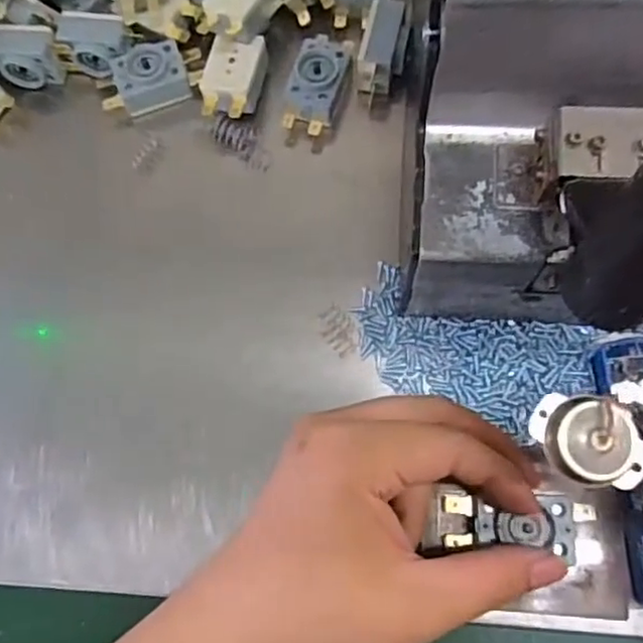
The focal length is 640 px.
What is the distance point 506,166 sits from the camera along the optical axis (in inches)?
9.50

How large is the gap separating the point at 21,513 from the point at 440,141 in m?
0.25

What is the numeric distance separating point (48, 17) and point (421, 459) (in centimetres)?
30.9

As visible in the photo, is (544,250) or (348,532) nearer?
(348,532)

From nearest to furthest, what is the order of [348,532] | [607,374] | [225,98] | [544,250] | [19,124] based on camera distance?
1. [348,532]
2. [544,250]
3. [607,374]
4. [225,98]
5. [19,124]

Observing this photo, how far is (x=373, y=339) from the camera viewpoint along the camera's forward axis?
0.31 metres

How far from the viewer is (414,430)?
22.2 cm

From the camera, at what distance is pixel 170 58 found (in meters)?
0.34

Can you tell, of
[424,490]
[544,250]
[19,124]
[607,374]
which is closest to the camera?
[544,250]

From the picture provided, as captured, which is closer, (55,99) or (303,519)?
(303,519)

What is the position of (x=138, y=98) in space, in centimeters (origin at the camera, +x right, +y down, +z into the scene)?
(-9.8, -11.9, 34.3)

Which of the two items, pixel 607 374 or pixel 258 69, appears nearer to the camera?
pixel 607 374

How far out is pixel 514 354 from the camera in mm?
297

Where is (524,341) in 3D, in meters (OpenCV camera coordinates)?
(0.093, 0.009, 0.298)

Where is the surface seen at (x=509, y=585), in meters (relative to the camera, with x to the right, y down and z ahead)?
(0.065, 0.092, 0.223)

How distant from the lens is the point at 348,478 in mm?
214

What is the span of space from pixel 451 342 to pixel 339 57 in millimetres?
156

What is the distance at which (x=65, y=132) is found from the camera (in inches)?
14.55

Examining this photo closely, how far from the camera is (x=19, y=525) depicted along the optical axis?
0.957ft

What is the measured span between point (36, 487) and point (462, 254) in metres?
0.22

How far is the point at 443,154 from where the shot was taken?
0.24 m

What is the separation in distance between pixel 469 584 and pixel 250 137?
0.24 m

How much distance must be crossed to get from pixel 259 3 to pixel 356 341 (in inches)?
7.05
